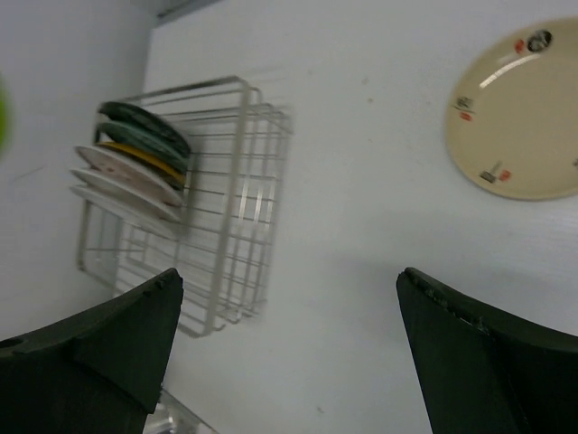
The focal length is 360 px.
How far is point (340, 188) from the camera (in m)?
0.427
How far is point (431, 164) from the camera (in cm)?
36.0
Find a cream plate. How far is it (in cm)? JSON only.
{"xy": [133, 214], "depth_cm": 51.7}
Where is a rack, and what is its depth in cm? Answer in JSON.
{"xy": [221, 185], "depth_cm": 56.7}
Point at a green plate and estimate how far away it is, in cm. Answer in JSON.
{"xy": [121, 112], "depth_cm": 51.5}
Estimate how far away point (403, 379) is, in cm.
35.9
